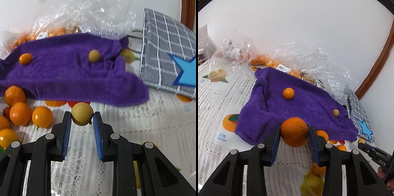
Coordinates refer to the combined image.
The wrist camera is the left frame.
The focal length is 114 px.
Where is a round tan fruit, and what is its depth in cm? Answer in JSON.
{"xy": [82, 114], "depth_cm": 11.4}
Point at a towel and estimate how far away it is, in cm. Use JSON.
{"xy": [65, 71], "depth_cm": 24.3}
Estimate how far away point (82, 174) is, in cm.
10.6
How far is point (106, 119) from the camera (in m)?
0.157
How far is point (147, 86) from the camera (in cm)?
17.4
